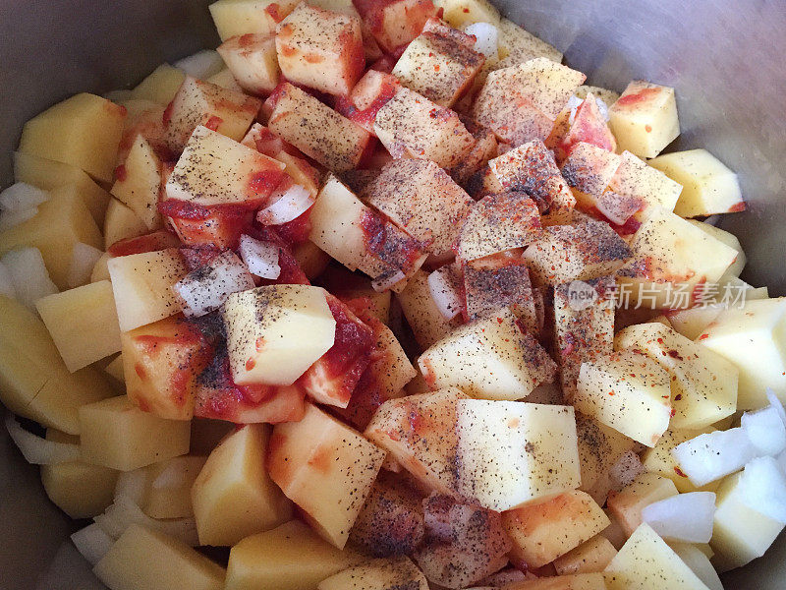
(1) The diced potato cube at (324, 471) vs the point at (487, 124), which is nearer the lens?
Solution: the diced potato cube at (324, 471)
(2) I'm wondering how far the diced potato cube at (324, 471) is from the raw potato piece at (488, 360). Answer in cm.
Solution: 4.2 cm
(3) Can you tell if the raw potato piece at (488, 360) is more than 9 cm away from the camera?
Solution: yes
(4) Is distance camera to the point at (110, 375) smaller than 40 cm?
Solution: yes
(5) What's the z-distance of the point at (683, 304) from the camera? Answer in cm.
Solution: 22.4 cm
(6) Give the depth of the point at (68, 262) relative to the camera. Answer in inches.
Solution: 8.1 in
